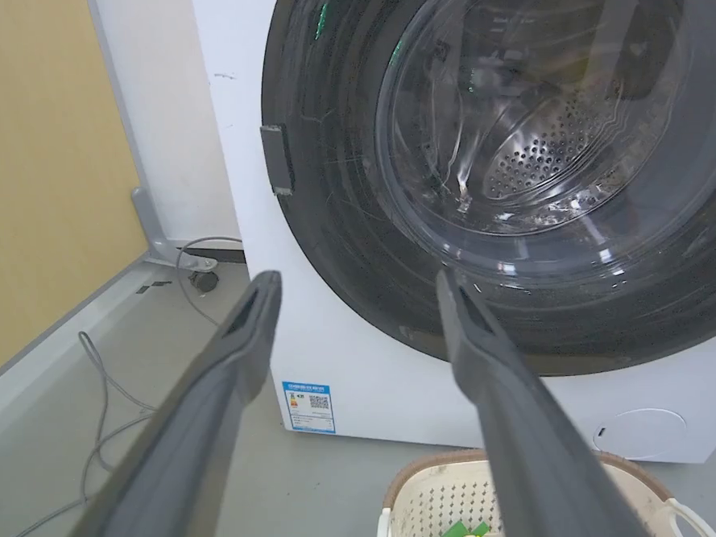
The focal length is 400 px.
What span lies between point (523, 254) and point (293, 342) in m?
0.305

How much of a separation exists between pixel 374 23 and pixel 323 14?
0.135 ft

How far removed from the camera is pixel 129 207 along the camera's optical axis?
3.266 feet

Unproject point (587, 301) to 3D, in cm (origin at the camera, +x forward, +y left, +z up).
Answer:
(38.4, -22.8, -3.3)

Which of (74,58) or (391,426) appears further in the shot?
(74,58)

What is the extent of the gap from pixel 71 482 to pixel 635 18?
0.930m

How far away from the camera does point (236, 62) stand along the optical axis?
0.342 m

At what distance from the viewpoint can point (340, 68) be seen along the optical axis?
1.054ft

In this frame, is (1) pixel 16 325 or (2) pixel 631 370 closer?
(2) pixel 631 370

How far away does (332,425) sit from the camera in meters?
0.606

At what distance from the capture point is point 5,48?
65.8 cm

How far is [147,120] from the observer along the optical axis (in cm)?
95.7

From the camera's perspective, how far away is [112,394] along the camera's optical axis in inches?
30.42

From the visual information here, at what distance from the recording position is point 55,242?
0.814m

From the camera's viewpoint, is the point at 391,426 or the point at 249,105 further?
the point at 391,426

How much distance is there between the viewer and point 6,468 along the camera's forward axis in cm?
64.6

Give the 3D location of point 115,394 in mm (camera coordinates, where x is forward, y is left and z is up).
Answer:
(772, 473, -245)

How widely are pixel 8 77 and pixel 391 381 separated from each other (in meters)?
0.838

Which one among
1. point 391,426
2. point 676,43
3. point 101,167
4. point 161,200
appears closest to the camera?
point 676,43

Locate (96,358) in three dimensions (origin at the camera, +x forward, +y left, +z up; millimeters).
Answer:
(856, 567, -196)

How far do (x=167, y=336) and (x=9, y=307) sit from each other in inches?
11.59

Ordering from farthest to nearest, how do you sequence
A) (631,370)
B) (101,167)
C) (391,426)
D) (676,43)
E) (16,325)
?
(101,167)
(16,325)
(391,426)
(631,370)
(676,43)

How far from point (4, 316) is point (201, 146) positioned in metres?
0.535
